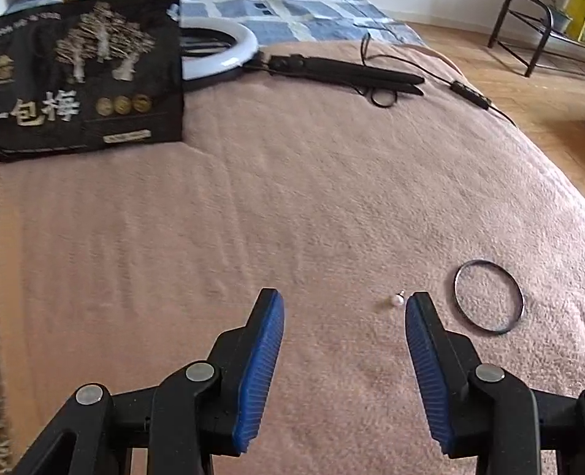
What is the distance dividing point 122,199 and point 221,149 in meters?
0.110

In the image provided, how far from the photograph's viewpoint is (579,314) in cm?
27.4

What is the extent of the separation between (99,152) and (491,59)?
1.837 metres

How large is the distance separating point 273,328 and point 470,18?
229.5 cm

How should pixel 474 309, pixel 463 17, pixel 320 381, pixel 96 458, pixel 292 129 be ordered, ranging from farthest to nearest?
pixel 463 17 > pixel 292 129 > pixel 474 309 > pixel 320 381 > pixel 96 458

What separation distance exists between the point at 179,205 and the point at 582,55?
2982 millimetres

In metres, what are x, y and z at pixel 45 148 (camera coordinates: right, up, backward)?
(-0.255, 0.082, -0.317)

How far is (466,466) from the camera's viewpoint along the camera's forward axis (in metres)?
0.194

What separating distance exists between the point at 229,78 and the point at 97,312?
1.082 ft

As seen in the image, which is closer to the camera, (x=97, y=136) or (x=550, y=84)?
(x=97, y=136)

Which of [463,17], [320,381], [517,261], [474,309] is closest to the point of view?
[320,381]

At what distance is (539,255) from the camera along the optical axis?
0.313m

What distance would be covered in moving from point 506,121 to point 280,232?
0.415 m

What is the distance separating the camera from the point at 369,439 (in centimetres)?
20.7

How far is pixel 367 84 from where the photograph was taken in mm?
465

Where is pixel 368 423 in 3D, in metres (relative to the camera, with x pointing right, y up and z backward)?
(0.044, -0.117, -0.213)

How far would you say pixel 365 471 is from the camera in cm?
19.4

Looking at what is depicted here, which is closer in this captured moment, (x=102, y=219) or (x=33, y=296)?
(x=33, y=296)

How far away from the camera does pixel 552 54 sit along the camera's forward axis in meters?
1.801

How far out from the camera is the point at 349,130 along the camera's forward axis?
1.327 feet

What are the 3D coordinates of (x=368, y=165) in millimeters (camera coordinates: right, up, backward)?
(75, 72, -369)

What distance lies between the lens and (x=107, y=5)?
0.257 metres

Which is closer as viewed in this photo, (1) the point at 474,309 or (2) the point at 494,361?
(2) the point at 494,361
